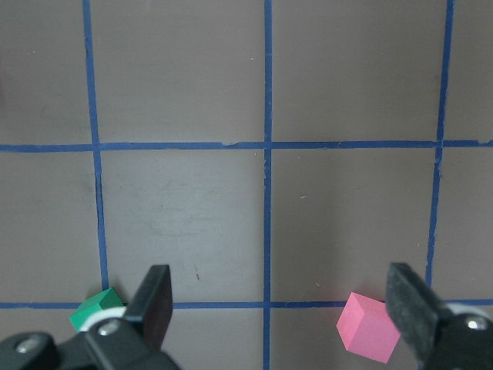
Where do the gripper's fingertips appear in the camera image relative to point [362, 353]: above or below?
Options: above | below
above
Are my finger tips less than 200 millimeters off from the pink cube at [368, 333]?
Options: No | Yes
No
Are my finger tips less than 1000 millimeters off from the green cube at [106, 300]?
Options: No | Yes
Yes
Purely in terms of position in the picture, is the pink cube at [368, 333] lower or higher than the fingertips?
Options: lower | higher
lower
